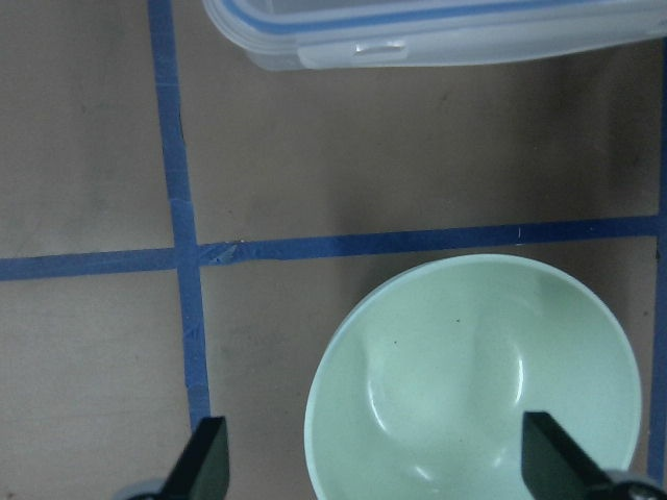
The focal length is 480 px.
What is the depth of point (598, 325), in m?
0.195
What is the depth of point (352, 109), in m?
0.221
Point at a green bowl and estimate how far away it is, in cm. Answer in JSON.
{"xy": [466, 343], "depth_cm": 23.6}
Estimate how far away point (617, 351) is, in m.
0.193
